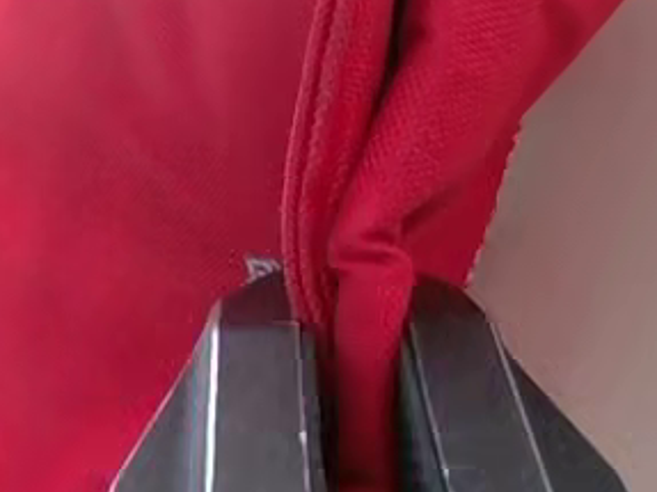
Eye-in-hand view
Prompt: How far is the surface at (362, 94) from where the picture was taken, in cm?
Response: It's 7.6cm away.

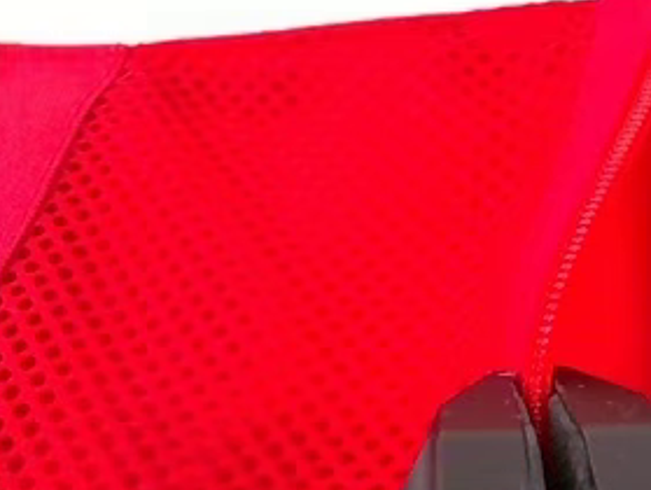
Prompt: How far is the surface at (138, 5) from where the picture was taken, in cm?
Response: It's 23.2cm away.

